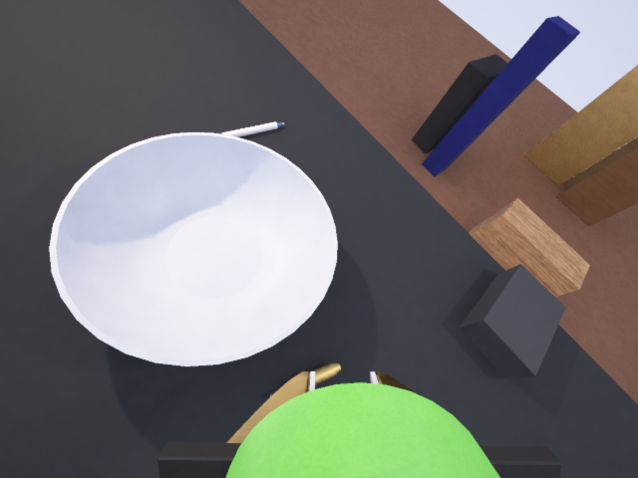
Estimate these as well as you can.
Prompt: What's the distance to the bowl at <193, 249> from the camera position?
Response: Around 23.7 centimeters.

Prompt: Compare the depth of the block at <514, 323> and the pen at <253, 129>; which is closer to the camera?
Response: The block, I think.

Prompt: Any idea how far the bowl at <193, 249> is from the pen at <253, 129>?
Response: Looks like 16.1 centimeters.

Prompt: Which one is closer up, the spot at pixel <431, 272> or the spot at pixel <427, 205>?
Response: the spot at pixel <431, 272>

Prompt: Is the spot at pixel <595, 346> at a shallower depth than the spot at pixel <573, 455>? (yes/no)
Response: no

Prompt: I want to know how far the spot at pixel <349, 248> is from the camera.
Response: 29.1 centimeters.

